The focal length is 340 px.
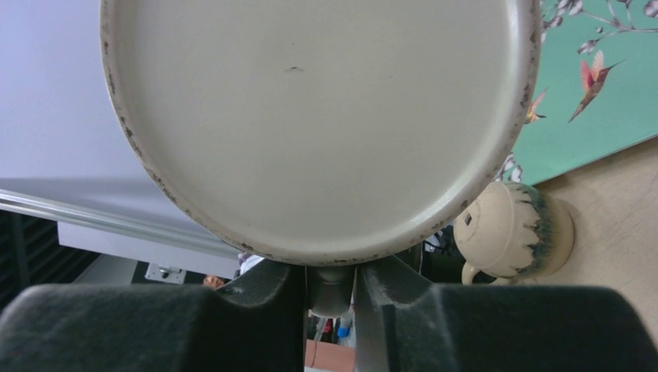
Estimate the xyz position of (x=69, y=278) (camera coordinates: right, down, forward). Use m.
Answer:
(-2.300, 0.753, 2.877)

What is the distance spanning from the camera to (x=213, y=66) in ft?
0.286

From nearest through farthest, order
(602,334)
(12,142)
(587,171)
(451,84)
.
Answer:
(602,334) → (451,84) → (587,171) → (12,142)

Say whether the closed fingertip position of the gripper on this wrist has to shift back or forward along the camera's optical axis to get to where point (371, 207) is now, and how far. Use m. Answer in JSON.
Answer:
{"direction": "back", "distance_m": 0.058}

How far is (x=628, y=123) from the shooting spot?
0.289 meters

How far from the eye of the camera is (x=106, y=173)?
72.0 cm

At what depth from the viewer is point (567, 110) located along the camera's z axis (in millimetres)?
360

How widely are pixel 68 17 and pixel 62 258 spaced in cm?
292.4

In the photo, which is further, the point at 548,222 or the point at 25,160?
the point at 25,160

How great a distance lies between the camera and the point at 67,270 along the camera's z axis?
2.823m

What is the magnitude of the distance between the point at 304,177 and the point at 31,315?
6.4cm

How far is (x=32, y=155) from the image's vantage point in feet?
2.305

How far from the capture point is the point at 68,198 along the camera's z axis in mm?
748

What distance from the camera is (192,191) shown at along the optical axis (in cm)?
9.0

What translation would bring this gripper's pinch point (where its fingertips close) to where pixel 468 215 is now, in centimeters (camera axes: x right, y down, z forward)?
(14.0, 1.0, 20.0)

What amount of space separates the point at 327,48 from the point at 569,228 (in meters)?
0.331

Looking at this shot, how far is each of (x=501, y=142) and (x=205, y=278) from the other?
3.889 ft

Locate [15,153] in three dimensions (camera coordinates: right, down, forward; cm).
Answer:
(-67.3, -8.1, 70.0)

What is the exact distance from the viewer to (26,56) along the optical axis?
0.613 metres

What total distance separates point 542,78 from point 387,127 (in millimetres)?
420

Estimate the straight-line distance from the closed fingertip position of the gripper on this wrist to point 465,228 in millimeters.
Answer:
240

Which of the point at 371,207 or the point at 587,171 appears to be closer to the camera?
the point at 371,207

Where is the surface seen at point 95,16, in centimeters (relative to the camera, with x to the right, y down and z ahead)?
(-41.7, -30.4, 57.8)

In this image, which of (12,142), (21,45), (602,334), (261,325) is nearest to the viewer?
(602,334)

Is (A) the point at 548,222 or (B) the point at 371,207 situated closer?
(B) the point at 371,207

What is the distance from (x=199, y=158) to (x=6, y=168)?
3.013 ft

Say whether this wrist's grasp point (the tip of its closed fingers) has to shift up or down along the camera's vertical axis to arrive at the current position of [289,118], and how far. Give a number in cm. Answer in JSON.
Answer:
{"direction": "up", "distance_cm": 3.4}
